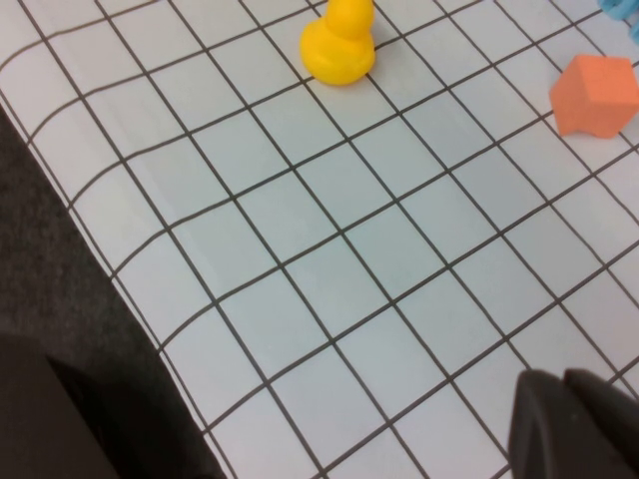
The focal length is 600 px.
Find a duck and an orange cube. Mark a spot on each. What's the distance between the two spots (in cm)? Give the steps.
Duck: at (339, 41), depth ≈ 35.6 cm
Orange cube: at (596, 95), depth ≈ 35.3 cm
Gap across the image ≈ 15.2 cm
Depth gap = 35.6 - 35.3 = 0.3 cm
Total distance = sqrt(gap across the image^2 + depth gap^2) = sqrt(15.2^2 + 0.3^2) = 15.2 cm
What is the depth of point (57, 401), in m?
1.075
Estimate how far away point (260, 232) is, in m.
0.327
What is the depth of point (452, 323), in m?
0.318
